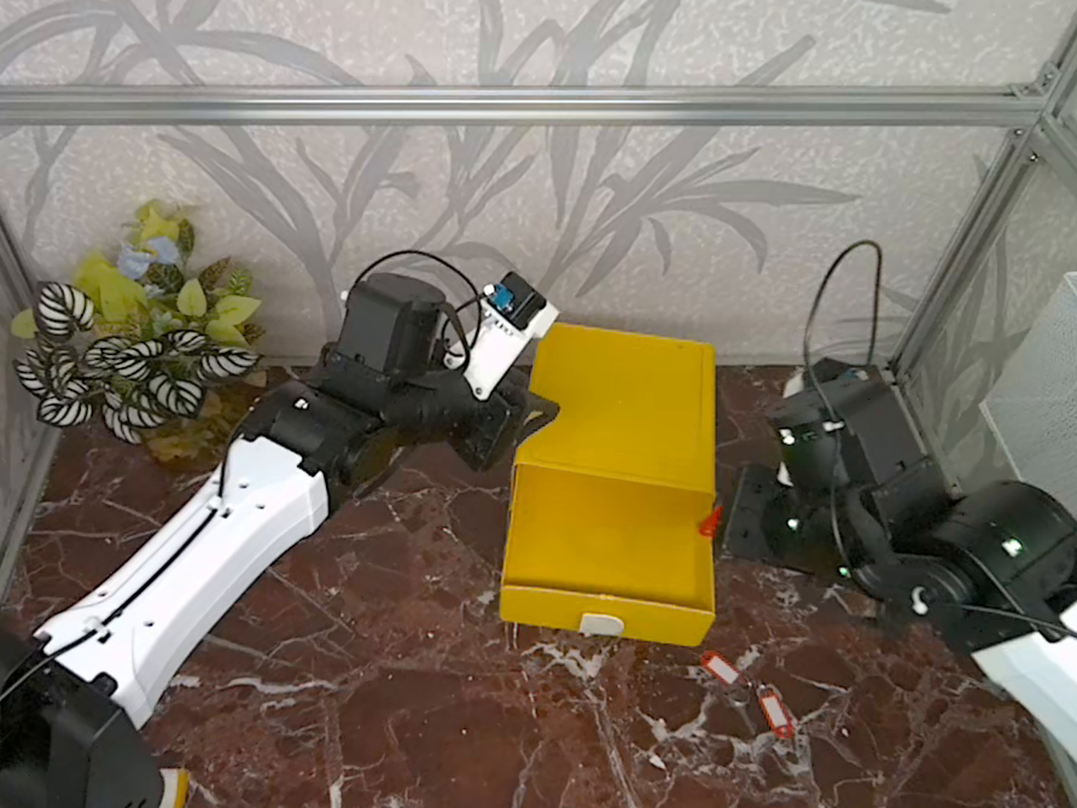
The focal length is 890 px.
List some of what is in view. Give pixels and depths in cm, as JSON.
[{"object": "artificial potted plant", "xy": [150, 346], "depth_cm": 87.4}]
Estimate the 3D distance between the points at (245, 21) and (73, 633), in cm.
69.2
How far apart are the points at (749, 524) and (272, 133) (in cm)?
69.8
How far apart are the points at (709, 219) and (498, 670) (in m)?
0.610
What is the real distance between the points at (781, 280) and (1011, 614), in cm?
82.9
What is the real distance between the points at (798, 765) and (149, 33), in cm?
99.3
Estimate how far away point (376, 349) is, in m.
0.596
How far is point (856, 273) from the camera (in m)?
1.173
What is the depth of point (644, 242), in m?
1.130
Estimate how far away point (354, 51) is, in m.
0.936
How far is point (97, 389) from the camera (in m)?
0.924
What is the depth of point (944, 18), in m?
0.911
